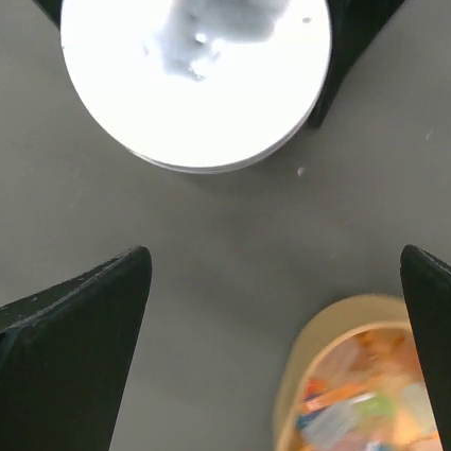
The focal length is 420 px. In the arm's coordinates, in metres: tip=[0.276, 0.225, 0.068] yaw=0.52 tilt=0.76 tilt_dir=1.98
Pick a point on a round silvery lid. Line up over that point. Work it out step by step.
Round silvery lid: pixel (196, 47)
Where the gripper would land: (264, 232)
Error right in the picture ≈ -0.026 m
Error up in the picture ≈ 0.070 m
Picture right, in the arm's axes = (cos(yaw), sin(yaw)) = (cos(0.52), sin(0.52)) = (0.868, 0.497)
Picture up, in the arm's axes = (-sin(yaw), cos(yaw)) = (-0.497, 0.868)
Move = error right × picture right + error up × picture up = -0.026 × (0.868, 0.497) + 0.070 × (-0.497, 0.868) = (-0.057, 0.048) m
New position = tip + move = (0.276, 0.225) + (-0.057, 0.048) = (0.219, 0.273) m
Length of the move = √((-0.057)² + 0.048²) = 0.075 m
Lined up to begin with (within 0.02 m)? 0.075 ≥ 0.02, so no
